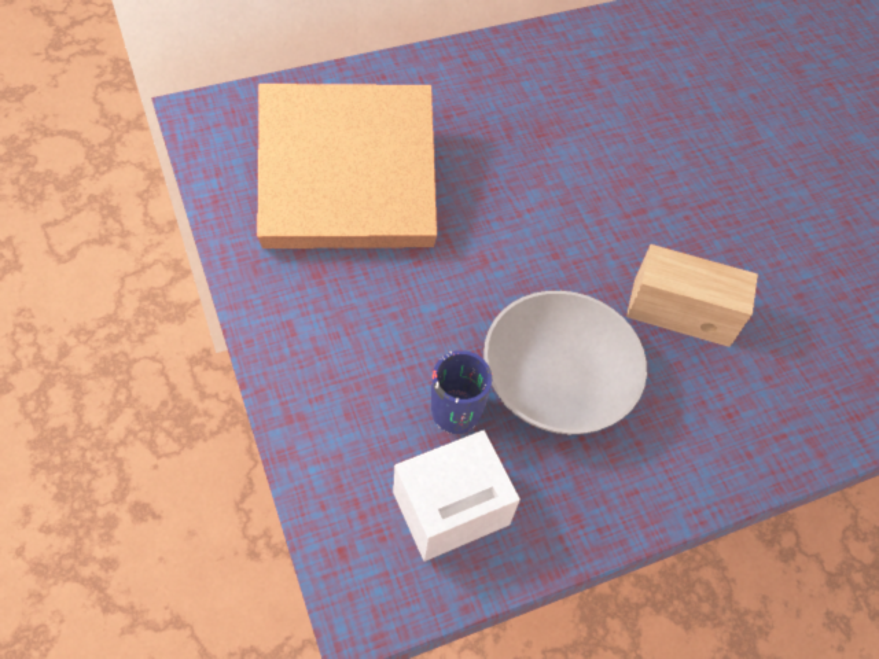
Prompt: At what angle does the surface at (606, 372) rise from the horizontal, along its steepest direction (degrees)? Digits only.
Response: 33

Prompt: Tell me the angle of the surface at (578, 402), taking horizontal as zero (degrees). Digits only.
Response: 2

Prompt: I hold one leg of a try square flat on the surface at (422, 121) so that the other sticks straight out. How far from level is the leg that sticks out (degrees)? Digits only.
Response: 71

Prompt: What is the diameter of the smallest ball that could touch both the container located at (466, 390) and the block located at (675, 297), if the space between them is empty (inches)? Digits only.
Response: 7

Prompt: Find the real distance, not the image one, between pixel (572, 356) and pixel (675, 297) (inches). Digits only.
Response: 4

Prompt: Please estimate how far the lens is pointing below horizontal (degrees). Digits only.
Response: 58

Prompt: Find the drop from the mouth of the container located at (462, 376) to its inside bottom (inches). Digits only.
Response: 2

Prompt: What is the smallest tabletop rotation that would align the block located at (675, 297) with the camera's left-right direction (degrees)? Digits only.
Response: 17

